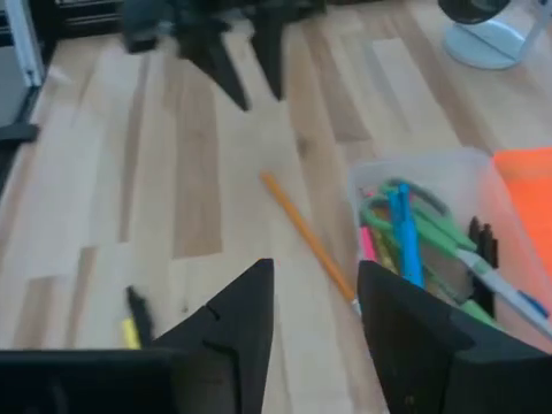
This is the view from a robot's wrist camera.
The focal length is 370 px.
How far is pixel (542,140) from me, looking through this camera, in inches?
Approximately 15.6in.
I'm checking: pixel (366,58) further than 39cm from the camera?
Yes
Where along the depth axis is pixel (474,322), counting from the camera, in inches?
It's roughly 2.7in from the lens.
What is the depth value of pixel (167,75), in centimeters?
Approximately 50.3cm.
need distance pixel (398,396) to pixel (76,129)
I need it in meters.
0.476m or so.
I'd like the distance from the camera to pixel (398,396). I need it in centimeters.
Pixel (398,396) sits about 7.9cm away.
